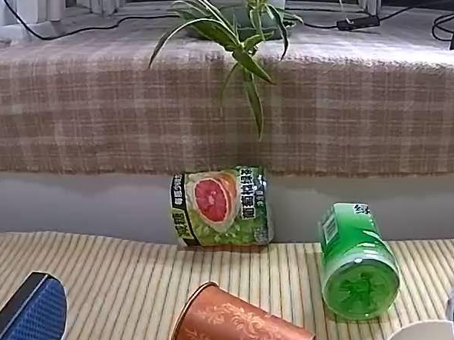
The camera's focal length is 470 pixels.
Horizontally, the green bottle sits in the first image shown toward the right.
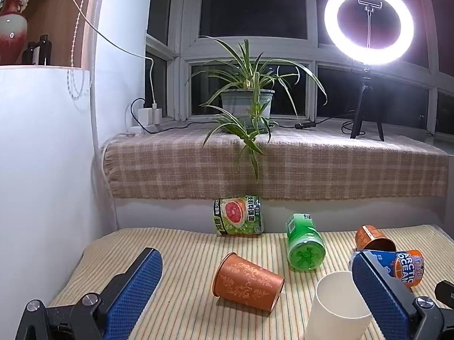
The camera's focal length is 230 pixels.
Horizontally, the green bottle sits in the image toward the right.
